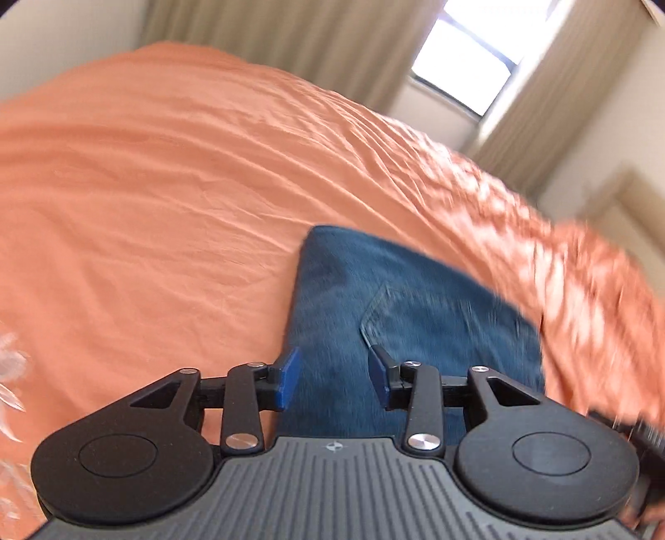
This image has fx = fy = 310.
**What's farther from the viewpoint: the spot at (382, 330) or the spot at (206, 133)?**
spot at (206, 133)

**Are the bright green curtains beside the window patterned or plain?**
The curtains are beige rather than bright green, and they look plain.

**For this image, determine the depth of the spot at (194, 154). Give it in mm. A rough figure will do. Digits only.**
338

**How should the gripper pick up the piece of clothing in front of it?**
Pinch an edge and lift slowly.

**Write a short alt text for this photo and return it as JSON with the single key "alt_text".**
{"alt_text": "A robot gripper in front of a piece of blue denim clothing on a bed with an orange sheet"}

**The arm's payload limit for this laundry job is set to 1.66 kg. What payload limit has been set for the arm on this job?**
The arm's payload limit is 1.66 kg.

**Checking: how far is the spot at (364, 205) from my camera right now in mm? A rough figure will do. Digits only.**
423

**For my depth test, please say which of the orange bedsheet at (166, 208) and the spot at (542, 92) is the farther object.**
spot at (542, 92)

